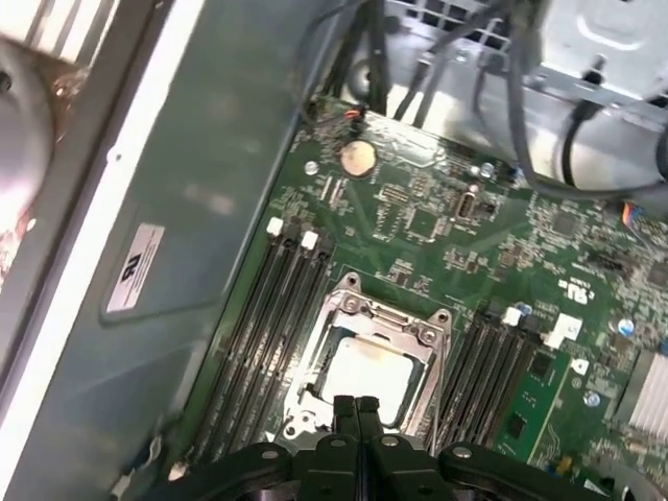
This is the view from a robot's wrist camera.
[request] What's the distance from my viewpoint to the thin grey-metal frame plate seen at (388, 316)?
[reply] 231 mm.
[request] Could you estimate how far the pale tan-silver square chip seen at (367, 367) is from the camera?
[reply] 228 mm.
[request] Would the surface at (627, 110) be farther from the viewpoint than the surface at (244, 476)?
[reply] Yes.
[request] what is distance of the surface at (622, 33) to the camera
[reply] 154 mm.
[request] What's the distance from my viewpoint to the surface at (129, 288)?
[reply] 136 mm.
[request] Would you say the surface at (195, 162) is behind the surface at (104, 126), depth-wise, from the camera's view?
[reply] Yes.
